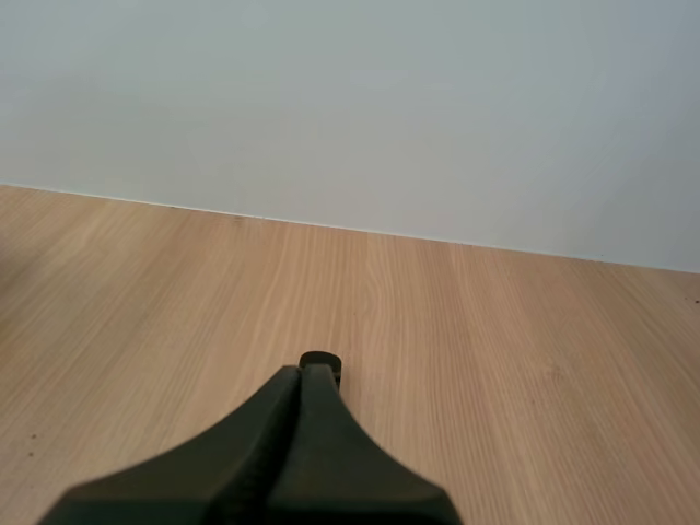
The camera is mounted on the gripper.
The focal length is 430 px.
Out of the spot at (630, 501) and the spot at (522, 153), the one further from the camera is the spot at (522, 153).
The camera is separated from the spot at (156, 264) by 0.350 meters.
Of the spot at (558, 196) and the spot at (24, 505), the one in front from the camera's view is the spot at (24, 505).
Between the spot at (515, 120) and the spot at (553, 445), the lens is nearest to the spot at (553, 445).
